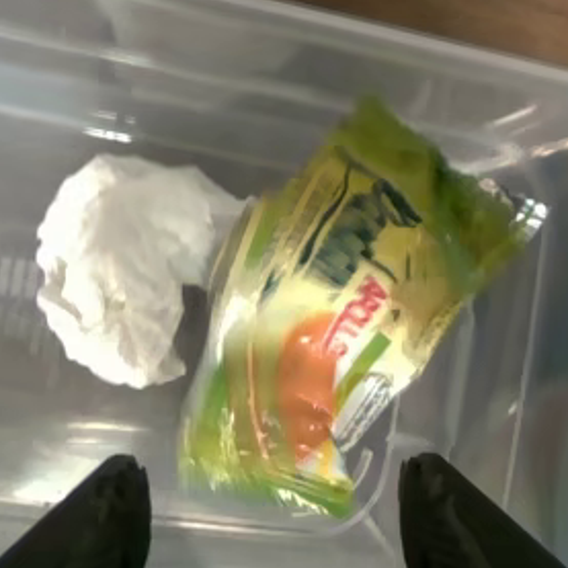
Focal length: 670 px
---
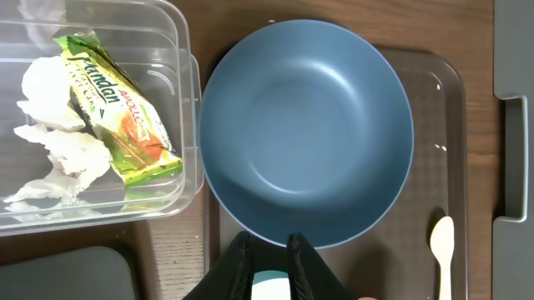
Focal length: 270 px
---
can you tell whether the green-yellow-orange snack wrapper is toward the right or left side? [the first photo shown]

Right

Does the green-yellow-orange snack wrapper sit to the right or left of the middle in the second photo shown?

Left

